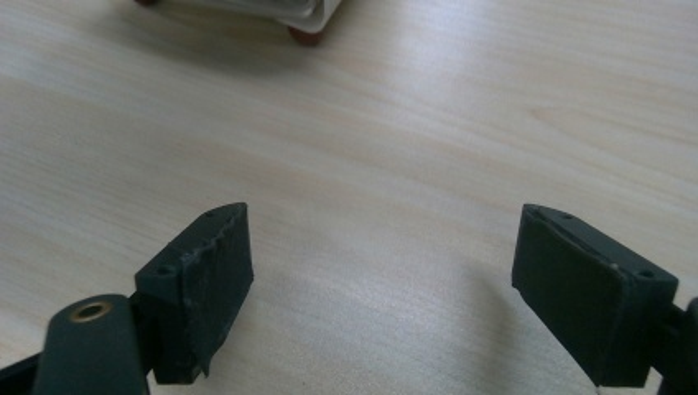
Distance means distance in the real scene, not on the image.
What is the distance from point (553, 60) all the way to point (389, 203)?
4.53 inches

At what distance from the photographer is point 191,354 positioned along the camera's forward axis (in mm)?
65

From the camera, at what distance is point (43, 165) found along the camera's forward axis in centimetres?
13.3

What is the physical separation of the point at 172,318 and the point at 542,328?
0.100 m

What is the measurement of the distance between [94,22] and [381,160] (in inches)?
6.45

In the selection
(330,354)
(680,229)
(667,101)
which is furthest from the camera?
(667,101)

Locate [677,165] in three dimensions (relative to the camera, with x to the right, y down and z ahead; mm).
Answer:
(128, -13, 138)

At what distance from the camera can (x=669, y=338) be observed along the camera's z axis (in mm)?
61

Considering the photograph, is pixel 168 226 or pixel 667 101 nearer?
pixel 168 226

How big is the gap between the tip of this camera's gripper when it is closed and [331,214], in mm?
19

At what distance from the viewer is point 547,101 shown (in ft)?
0.507

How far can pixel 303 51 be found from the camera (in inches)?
6.64

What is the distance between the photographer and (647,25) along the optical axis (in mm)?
183

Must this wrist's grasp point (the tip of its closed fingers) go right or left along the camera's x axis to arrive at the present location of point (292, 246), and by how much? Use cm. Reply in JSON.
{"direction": "left", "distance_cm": 2.7}

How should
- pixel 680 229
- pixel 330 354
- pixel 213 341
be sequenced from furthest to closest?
pixel 680 229, pixel 330 354, pixel 213 341

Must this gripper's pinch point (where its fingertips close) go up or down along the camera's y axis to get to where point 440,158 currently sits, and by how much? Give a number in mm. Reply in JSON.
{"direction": "up", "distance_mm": 24}

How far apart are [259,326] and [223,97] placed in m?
0.098

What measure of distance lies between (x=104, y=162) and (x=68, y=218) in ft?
0.080

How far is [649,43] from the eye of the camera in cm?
17.6

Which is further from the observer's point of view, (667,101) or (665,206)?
(667,101)

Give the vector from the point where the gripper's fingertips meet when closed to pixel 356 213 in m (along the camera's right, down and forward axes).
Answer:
(-0.006, -0.003, 0.012)

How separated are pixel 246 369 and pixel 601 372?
0.084m

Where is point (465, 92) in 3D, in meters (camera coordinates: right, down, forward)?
(0.052, -0.046, 0.156)

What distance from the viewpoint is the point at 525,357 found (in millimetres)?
102

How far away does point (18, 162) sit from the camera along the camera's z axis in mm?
134

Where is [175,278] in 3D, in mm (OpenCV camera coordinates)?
(-30, 14, 61)

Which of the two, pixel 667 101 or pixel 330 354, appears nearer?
pixel 330 354
